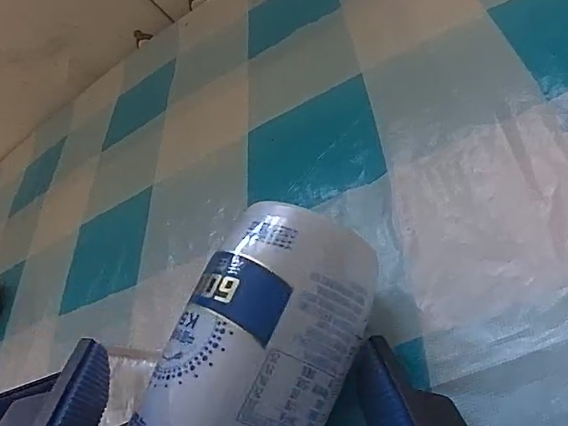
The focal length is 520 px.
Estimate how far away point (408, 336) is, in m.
0.12
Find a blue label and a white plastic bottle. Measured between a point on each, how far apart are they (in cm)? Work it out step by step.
Blue label: pixel (245, 293), depth: about 10.8 cm
White plastic bottle: pixel (227, 422), depth: about 9.9 cm
Gap in the image plane: about 2.6 cm
Depth gap = 10.8 - 9.9 = 0.9 cm
Total distance = sqrt(gap in the image plane^2 + depth gap^2) = sqrt(2.6^2 + 0.9^2) = 2.8 cm
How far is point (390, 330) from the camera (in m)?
0.13
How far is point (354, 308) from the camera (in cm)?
11.3
